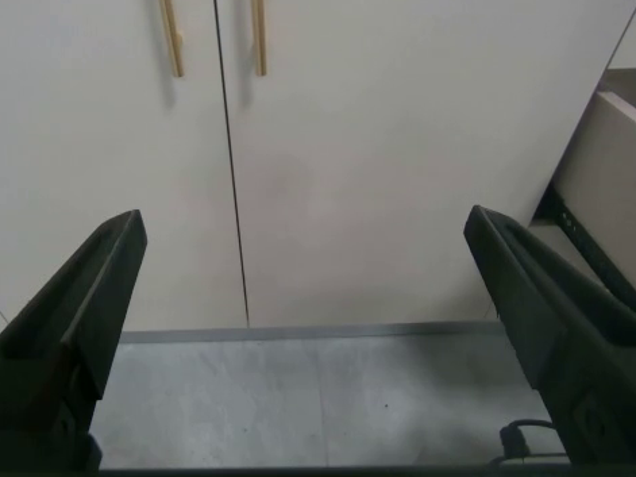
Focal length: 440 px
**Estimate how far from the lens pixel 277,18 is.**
Around 39.5 cm.

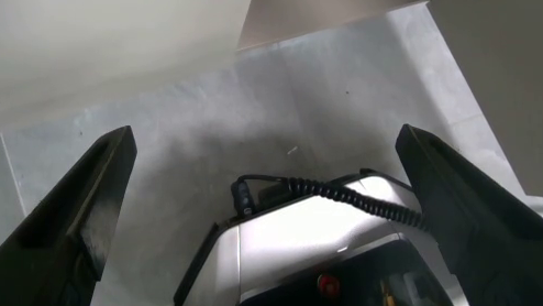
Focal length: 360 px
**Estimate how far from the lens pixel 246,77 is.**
Around 67.9 cm.

